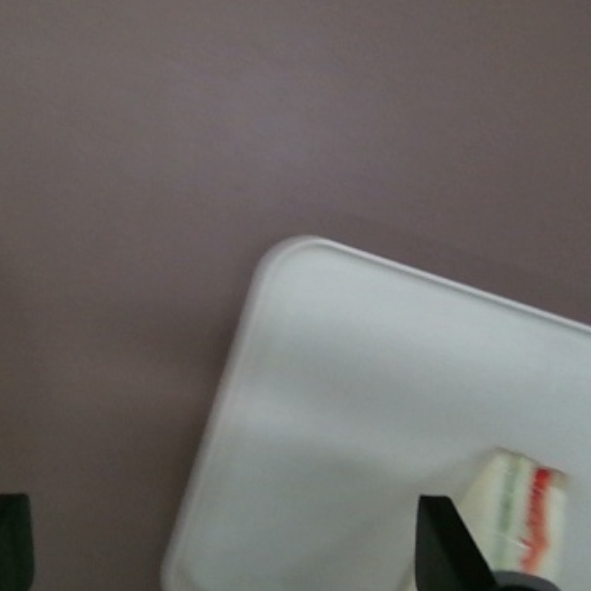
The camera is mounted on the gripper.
- the sandwich at <514, 520> offset from gripper (L/R) (cm): right by 15.8
- Fingers up or down in cam image for the sandwich at <514, 520>: down
- the sandwich at <514, 520> offset from the gripper tips along pointing direction (cm): 21.8
